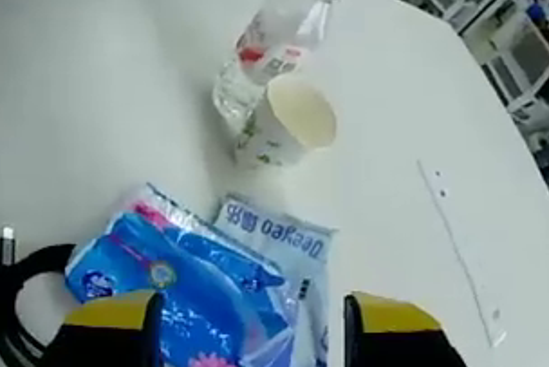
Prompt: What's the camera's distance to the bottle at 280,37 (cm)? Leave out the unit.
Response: 29.9

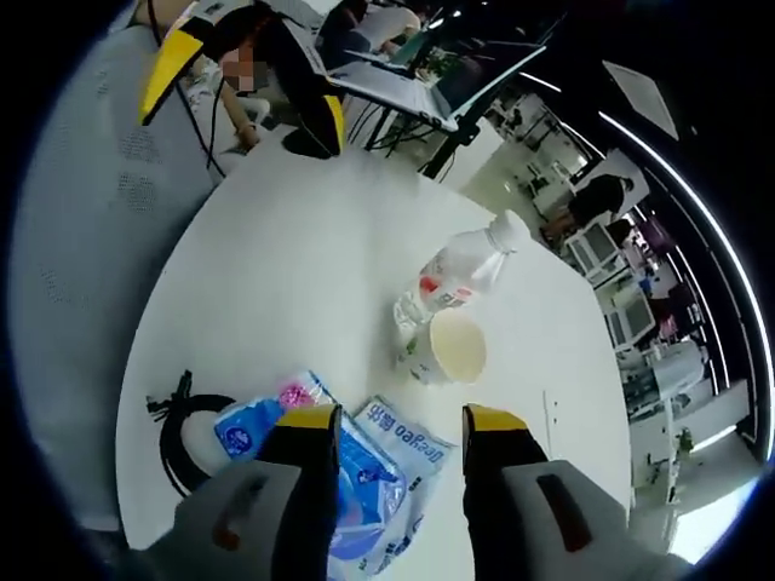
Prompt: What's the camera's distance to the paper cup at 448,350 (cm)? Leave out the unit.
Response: 21.4

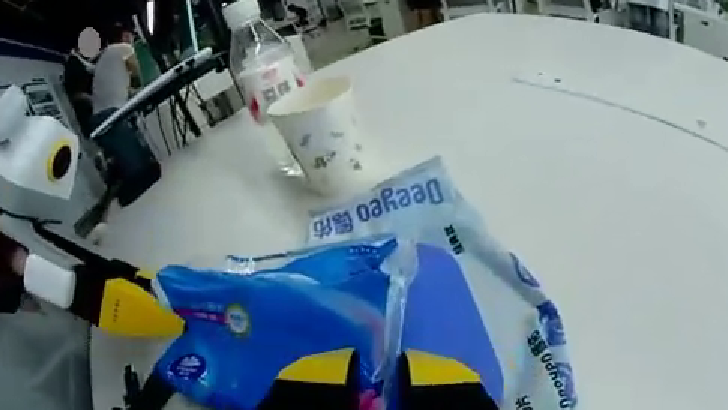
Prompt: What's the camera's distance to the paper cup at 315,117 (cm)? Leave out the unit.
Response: 20.8

